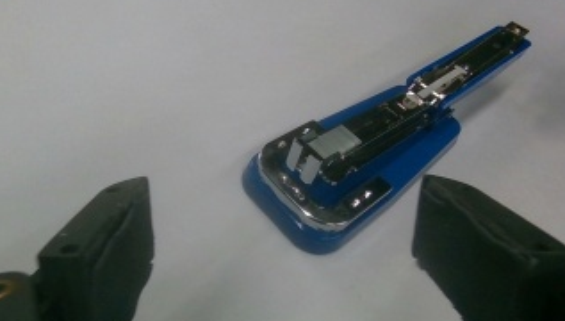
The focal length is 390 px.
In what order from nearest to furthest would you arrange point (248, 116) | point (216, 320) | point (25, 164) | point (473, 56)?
point (216, 320)
point (25, 164)
point (248, 116)
point (473, 56)

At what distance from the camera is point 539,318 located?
7.1 centimetres

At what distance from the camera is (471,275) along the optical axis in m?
0.080

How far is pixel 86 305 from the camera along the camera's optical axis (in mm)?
61

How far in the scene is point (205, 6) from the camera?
28.2 centimetres

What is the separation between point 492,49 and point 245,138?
0.167 metres

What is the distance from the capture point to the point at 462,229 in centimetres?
8.1

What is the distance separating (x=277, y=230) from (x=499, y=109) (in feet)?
0.634

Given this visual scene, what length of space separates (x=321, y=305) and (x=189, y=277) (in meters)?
0.053

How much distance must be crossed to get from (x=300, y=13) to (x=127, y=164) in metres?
0.195

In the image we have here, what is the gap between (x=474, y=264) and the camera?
79 mm

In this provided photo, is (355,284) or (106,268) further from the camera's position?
(355,284)

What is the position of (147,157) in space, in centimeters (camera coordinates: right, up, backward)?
(-6.5, 0.1, -18.0)

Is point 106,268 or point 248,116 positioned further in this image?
point 248,116

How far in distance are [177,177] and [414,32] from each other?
0.240 m

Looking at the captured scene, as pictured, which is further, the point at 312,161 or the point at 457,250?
the point at 312,161

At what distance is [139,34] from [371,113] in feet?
0.503

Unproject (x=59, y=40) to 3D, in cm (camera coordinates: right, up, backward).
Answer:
(-13.4, 7.2, -22.1)

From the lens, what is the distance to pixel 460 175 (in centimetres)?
22.3

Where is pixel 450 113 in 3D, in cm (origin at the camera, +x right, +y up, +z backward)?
(9.4, 2.6, -22.8)

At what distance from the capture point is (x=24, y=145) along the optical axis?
0.167m

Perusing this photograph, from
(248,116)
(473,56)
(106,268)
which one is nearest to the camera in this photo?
(106,268)

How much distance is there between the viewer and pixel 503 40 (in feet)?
0.856
